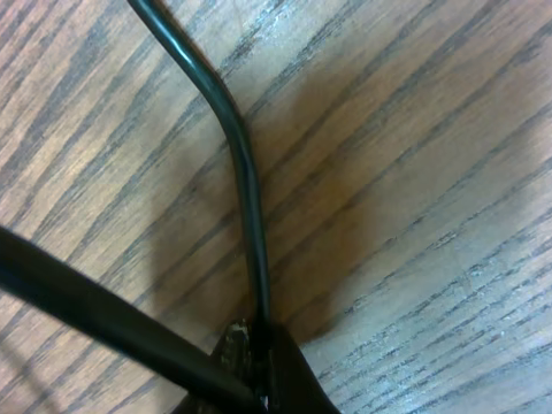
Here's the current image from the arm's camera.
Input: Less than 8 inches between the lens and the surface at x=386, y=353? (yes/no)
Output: yes
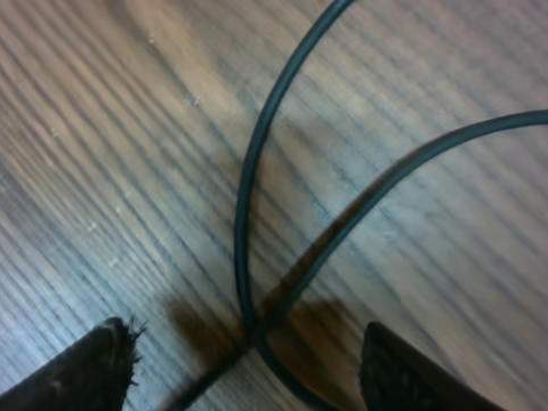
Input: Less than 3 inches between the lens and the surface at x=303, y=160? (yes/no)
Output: no
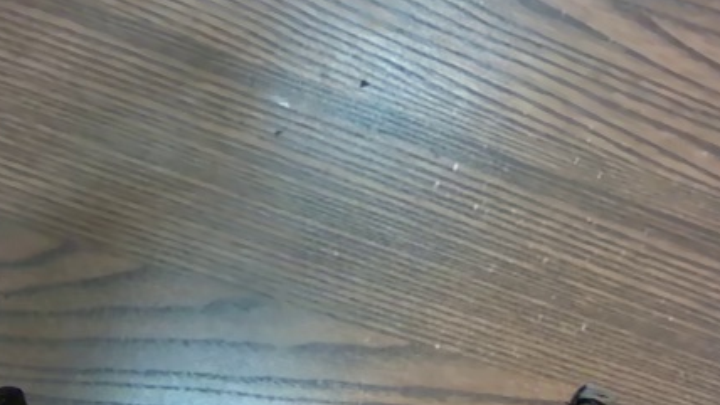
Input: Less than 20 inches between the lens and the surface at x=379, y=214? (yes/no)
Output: yes
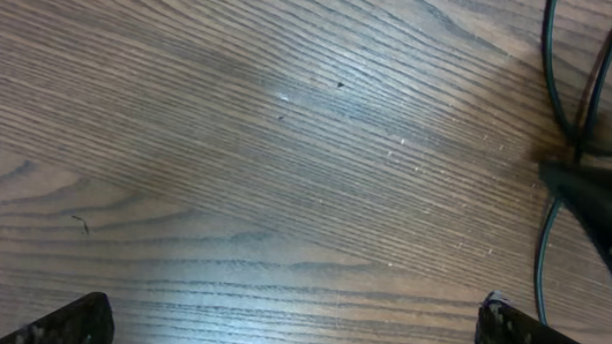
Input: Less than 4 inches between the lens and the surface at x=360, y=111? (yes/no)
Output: no
